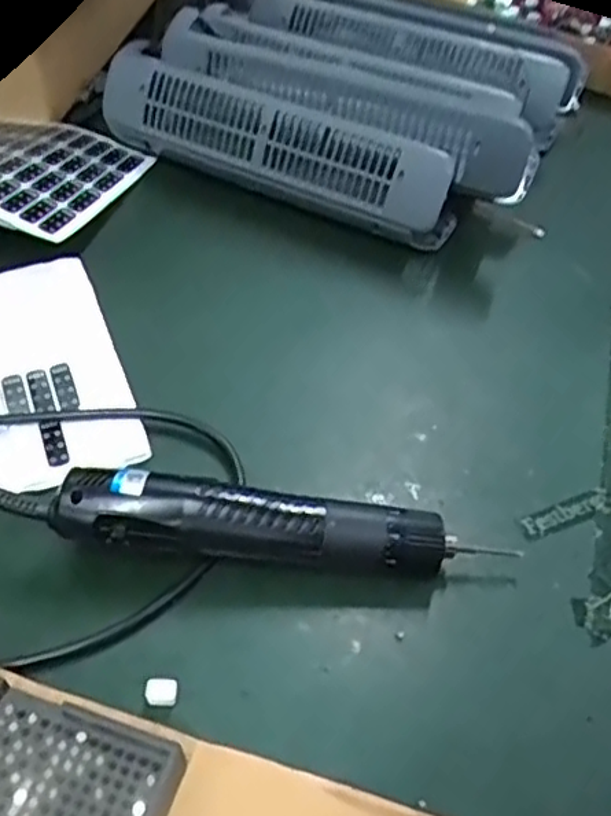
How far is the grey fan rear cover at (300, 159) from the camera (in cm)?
62.7
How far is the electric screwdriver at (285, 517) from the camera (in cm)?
40.8
